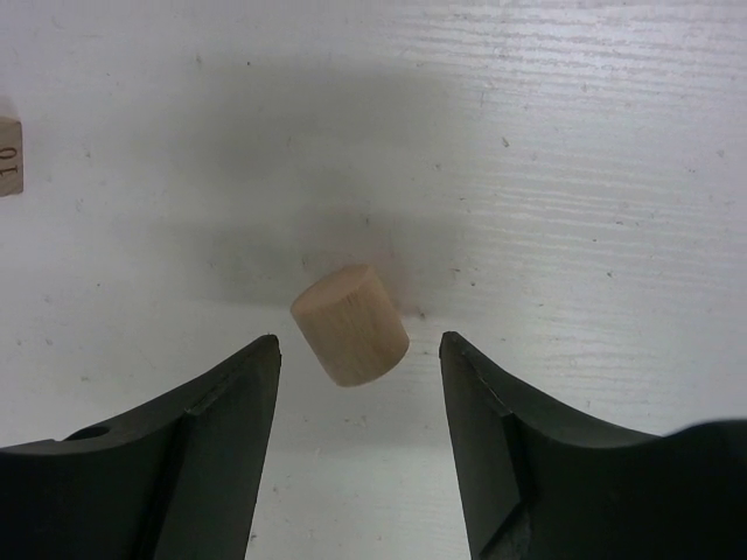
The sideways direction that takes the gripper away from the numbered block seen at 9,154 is right.
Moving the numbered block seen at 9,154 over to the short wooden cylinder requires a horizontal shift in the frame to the right.
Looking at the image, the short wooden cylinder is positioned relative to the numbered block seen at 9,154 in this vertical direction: down.
